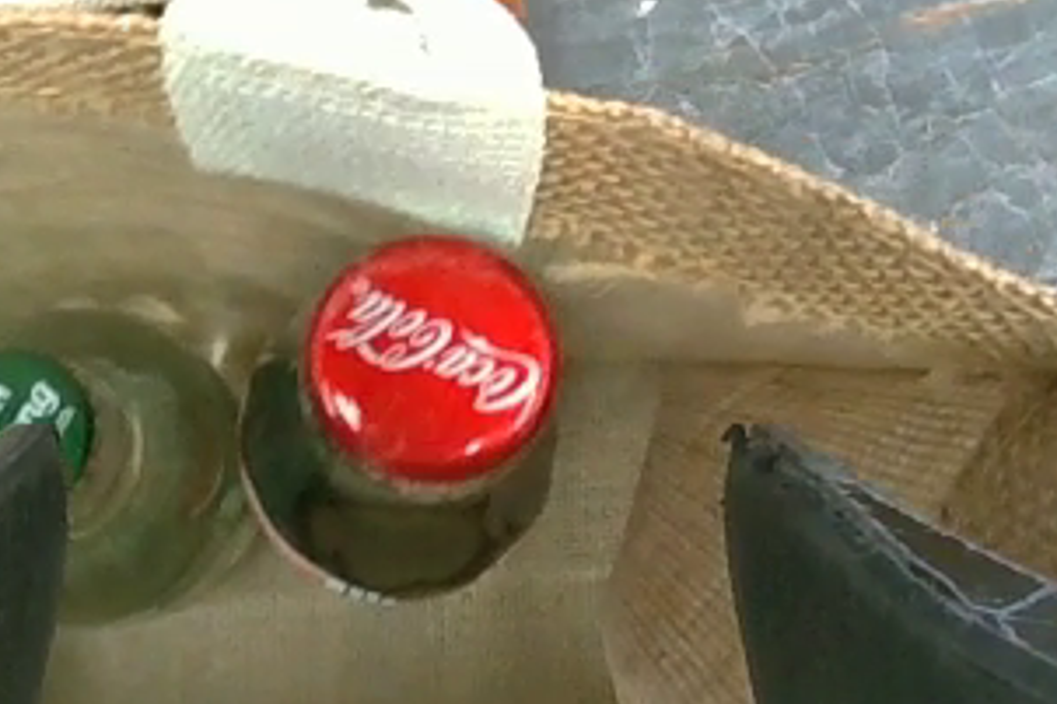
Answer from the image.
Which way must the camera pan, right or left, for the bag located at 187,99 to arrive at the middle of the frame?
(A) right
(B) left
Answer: B
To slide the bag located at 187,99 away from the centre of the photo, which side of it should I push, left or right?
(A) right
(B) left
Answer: A
